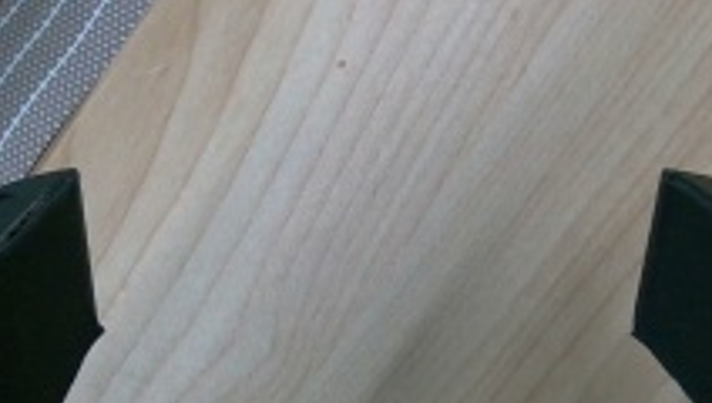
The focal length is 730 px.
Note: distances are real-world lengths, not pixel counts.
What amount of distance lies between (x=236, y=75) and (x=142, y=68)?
0.026m

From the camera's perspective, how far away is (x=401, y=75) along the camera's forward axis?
0.154 m

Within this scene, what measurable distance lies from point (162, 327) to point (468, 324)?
0.213 ft

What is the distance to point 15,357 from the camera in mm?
78

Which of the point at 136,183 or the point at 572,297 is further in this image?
the point at 136,183

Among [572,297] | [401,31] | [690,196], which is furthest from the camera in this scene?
[401,31]

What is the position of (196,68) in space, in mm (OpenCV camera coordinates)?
(-37, -31, 169)

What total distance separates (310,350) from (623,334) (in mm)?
58

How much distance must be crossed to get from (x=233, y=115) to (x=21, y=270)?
0.088 m

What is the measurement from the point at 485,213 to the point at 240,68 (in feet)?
0.214

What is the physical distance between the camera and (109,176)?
0.551 ft

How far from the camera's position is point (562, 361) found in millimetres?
130

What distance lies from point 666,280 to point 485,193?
0.048 meters

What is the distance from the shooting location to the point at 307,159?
15.5 centimetres

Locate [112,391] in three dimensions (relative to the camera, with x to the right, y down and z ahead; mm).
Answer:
(-53, 41, 153)

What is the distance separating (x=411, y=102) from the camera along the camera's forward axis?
152mm

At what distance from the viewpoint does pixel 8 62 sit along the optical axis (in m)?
0.186

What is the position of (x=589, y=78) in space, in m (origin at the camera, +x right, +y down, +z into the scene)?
(0.045, -0.023, 0.143)

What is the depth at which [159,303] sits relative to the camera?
0.155 meters

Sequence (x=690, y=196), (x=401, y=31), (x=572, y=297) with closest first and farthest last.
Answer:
1. (x=690, y=196)
2. (x=572, y=297)
3. (x=401, y=31)

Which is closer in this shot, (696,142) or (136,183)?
(696,142)

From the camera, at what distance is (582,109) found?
14.2 centimetres
